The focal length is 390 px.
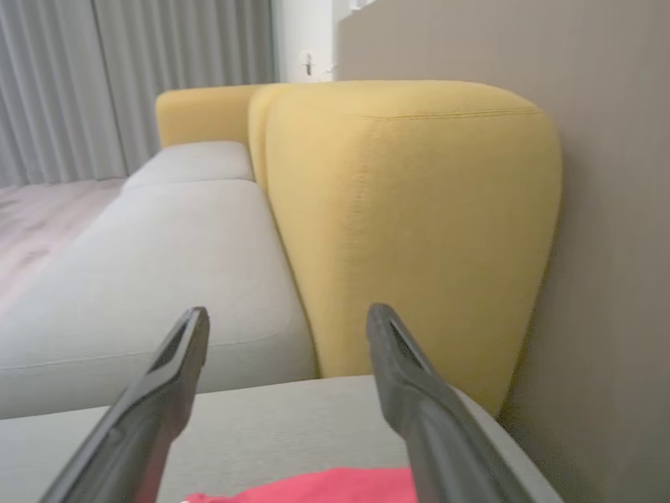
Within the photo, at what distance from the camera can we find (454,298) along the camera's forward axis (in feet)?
1.801

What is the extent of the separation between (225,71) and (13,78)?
1718 millimetres

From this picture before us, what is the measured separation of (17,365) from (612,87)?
2.854ft

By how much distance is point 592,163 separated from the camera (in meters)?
0.532

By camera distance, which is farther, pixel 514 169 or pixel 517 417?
pixel 517 417

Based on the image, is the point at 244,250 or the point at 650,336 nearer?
the point at 650,336

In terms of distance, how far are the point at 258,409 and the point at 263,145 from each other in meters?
1.377

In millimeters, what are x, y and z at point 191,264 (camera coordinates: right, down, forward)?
(-298, 25, 786)

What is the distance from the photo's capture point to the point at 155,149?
11.331 ft

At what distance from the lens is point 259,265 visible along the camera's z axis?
31.62 inches

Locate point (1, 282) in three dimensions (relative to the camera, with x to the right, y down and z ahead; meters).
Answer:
(-1.423, 0.124, 1.484)

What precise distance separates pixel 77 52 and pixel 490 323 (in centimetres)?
376.7

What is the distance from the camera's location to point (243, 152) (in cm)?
225.5

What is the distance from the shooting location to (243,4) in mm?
3279

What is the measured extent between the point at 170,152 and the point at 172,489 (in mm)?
2271

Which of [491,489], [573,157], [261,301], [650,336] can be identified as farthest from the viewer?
[261,301]

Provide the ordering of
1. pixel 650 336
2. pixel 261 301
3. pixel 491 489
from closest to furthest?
pixel 491 489 < pixel 650 336 < pixel 261 301

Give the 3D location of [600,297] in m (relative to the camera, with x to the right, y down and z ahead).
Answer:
(0.329, 0.058, 0.526)

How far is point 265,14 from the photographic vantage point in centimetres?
335.5

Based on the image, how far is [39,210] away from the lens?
2467mm

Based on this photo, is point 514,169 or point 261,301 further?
point 261,301

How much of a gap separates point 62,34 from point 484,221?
3.776 metres

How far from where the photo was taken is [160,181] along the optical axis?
1.605 m
